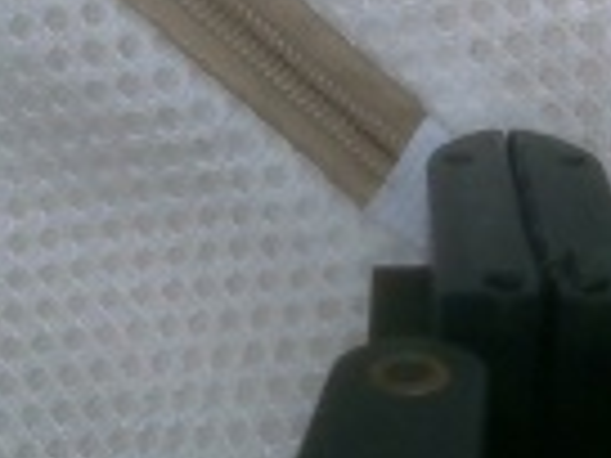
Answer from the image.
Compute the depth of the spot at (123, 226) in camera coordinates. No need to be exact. Maybe 5 in.
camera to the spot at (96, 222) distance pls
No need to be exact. It's about 5 in away.
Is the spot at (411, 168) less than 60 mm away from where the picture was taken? no
